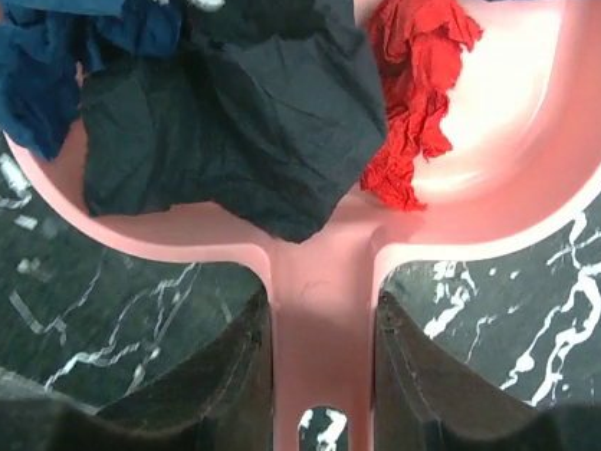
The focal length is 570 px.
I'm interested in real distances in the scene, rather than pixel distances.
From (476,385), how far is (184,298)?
0.466 feet

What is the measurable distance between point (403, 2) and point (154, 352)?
0.513ft

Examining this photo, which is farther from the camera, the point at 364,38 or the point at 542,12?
the point at 542,12

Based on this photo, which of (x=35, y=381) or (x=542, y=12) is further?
(x=35, y=381)

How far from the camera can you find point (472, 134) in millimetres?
151

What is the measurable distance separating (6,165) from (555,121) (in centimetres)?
17.1

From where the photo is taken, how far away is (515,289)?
0.205 m

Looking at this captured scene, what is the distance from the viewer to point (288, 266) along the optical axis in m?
0.133

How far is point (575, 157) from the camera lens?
5.19 inches

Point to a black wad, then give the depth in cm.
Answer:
(229, 125), 12.2 cm

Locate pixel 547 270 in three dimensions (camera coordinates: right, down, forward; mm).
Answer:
(90, 17, 202)

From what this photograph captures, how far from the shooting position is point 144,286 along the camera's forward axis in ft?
0.678

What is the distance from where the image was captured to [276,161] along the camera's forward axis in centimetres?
11.8

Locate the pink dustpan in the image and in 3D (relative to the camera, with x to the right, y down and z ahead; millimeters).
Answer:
(518, 155), at (59, -19, 150)

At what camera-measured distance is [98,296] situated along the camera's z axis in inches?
8.20

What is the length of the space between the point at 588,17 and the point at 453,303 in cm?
10.9

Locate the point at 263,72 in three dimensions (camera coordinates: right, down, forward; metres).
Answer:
(-0.007, -0.029, 0.109)

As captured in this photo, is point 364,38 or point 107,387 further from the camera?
point 107,387

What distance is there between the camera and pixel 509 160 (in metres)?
0.151
